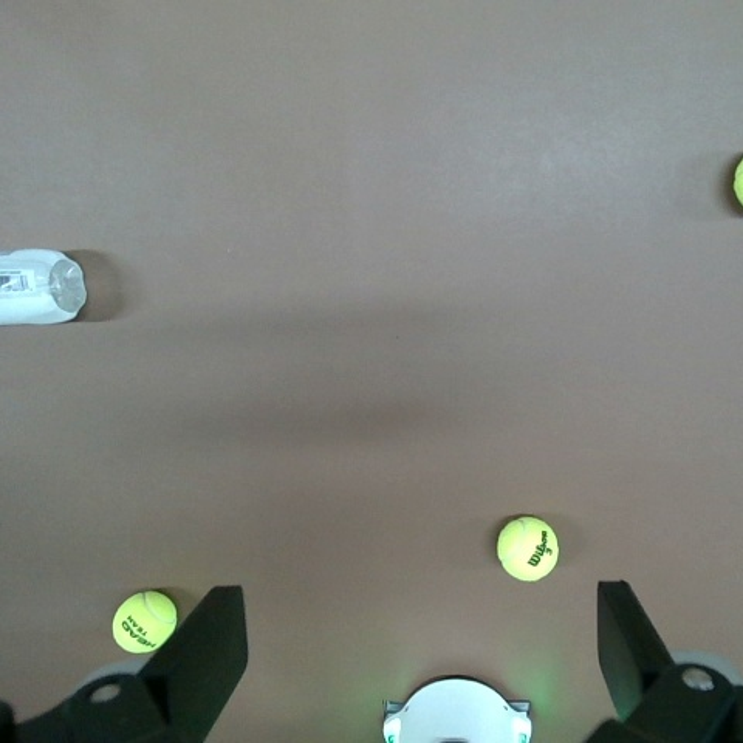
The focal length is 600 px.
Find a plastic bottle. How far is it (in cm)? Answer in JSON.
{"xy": [13, 287], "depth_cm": 56.3}
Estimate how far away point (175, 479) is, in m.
0.694
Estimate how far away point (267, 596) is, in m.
0.732
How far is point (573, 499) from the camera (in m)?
0.690
